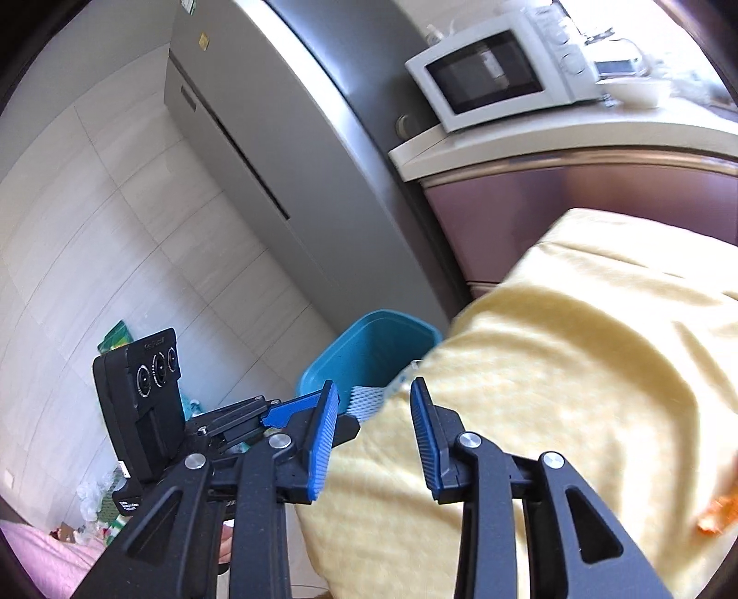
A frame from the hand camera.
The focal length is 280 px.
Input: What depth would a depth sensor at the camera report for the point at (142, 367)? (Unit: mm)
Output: 112
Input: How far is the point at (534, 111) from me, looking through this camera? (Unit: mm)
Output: 456
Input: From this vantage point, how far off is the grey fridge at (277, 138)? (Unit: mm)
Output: 642
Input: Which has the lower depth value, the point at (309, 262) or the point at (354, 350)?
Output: point at (354, 350)
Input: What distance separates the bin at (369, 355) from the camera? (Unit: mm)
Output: 489
